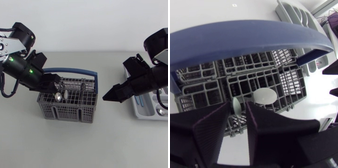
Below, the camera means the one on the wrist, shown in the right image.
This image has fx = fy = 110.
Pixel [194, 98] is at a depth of 11.2cm.
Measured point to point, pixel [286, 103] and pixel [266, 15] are 37.1cm apart.
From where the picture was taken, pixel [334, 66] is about 18.7cm away.
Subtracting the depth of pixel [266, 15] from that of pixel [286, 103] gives -19.7cm.
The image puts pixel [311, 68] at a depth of 41.5cm.
